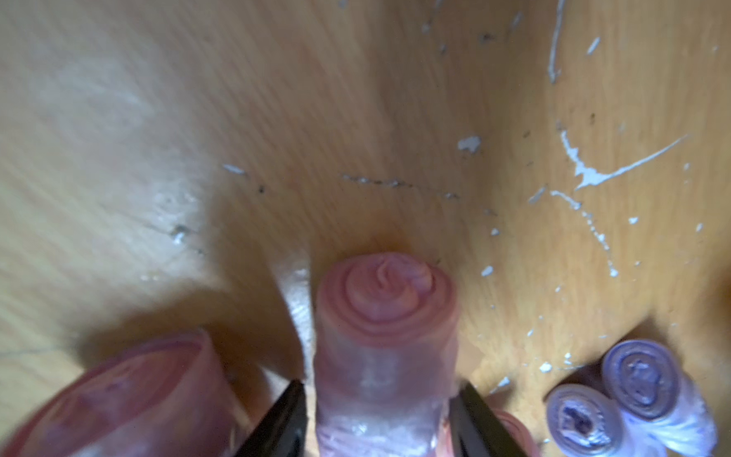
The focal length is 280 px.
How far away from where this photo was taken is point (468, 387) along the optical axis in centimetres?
7.4

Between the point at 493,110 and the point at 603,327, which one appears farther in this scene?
the point at 603,327

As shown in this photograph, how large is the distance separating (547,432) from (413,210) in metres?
0.196

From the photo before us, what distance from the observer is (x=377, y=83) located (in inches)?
2.63

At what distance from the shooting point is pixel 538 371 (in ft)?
0.467

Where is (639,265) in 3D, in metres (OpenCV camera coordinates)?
(0.130, 0.016, 0.127)

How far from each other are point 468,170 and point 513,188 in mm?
19

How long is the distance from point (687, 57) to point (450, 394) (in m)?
0.122

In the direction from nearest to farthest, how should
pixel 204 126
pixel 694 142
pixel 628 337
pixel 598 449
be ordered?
pixel 204 126, pixel 694 142, pixel 598 449, pixel 628 337

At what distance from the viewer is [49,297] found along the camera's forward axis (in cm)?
6.8

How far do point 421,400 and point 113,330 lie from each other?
83mm

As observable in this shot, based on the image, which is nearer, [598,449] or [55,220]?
[55,220]

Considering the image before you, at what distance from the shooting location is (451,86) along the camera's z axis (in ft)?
0.235

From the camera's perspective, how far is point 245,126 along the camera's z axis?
0.064 meters

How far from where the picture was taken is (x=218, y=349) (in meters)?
0.086

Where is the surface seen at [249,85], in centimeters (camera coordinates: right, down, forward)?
(-2.5, -2.9, 6.1)

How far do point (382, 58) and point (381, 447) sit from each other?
0.298ft

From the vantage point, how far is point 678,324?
16.4cm

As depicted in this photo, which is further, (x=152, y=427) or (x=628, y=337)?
(x=628, y=337)

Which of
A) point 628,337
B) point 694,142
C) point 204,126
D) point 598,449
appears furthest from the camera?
point 628,337

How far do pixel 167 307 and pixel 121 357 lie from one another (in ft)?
0.053

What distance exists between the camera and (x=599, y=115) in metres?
0.086

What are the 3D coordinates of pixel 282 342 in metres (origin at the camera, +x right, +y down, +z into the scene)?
(-0.027, 0.035, 0.091)
